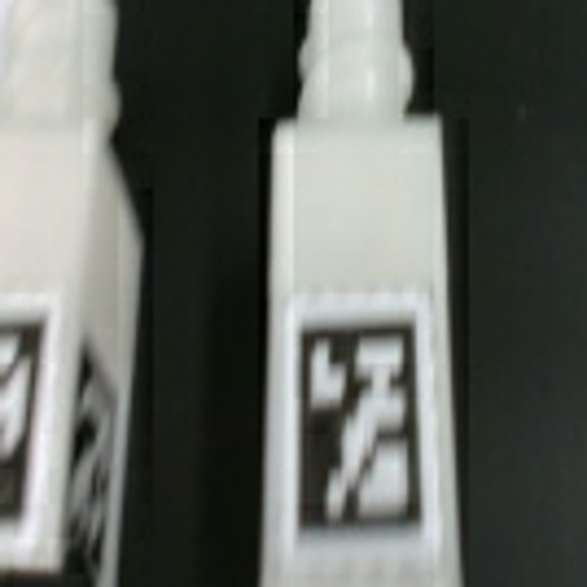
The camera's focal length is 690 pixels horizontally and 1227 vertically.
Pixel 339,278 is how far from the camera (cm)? Around 11.9cm.
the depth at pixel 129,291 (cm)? That's 14.7cm.
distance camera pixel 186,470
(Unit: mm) That's 144mm.
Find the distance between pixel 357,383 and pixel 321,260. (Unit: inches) That's roughly 0.6in.
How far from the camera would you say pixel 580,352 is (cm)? 14.4cm.
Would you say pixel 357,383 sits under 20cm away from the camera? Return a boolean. true
